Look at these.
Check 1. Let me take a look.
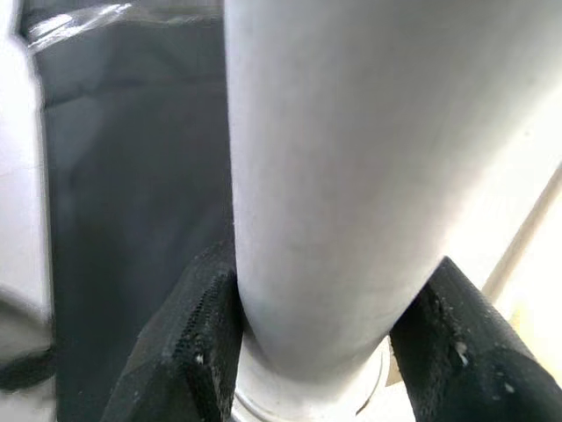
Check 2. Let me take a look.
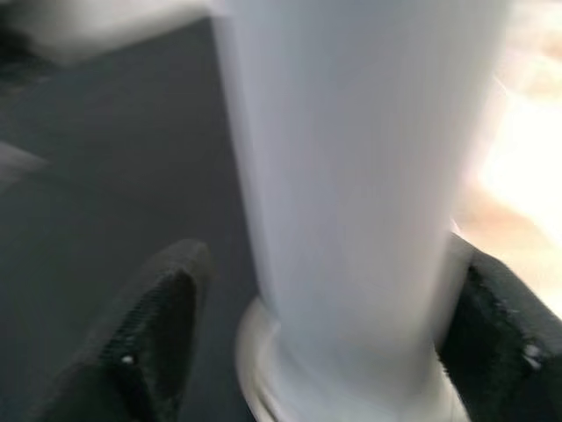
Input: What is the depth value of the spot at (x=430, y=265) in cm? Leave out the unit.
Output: 6.7
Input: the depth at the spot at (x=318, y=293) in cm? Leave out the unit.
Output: 6.7
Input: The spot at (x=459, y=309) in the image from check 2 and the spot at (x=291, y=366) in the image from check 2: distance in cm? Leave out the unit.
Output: 3.8
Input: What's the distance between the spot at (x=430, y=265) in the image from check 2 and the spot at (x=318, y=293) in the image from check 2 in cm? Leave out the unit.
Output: 2.2
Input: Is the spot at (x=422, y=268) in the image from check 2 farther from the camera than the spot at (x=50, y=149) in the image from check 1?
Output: No
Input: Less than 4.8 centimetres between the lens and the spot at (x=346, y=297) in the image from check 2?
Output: No
